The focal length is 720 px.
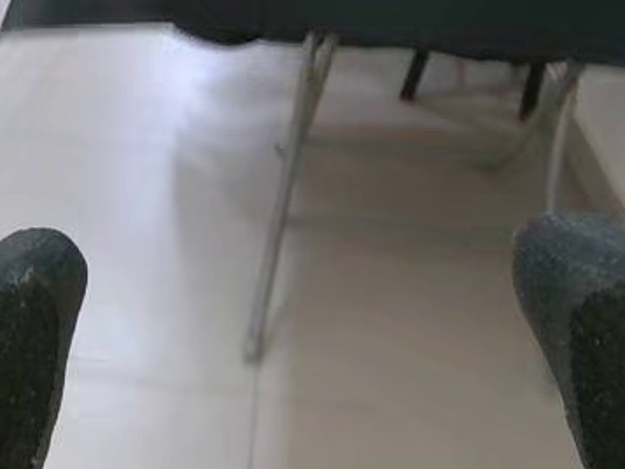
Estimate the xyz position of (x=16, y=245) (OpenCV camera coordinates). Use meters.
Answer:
(-0.037, 0.001, 0.087)

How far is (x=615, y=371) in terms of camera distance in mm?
82

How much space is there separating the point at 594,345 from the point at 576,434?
0.040ft

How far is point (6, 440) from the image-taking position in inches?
2.87

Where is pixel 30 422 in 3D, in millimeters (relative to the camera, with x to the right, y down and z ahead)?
(-31, 21, 78)

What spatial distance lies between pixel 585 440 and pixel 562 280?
0.060ft

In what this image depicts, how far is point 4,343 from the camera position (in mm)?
75

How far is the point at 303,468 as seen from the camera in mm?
942

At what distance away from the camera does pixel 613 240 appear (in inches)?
3.44

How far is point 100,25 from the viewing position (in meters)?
0.549

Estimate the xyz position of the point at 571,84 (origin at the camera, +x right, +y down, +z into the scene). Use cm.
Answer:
(38.5, -22.4, 108.6)

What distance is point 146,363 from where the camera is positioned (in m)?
1.001

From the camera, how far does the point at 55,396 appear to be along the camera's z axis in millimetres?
84

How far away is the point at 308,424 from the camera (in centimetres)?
98.5
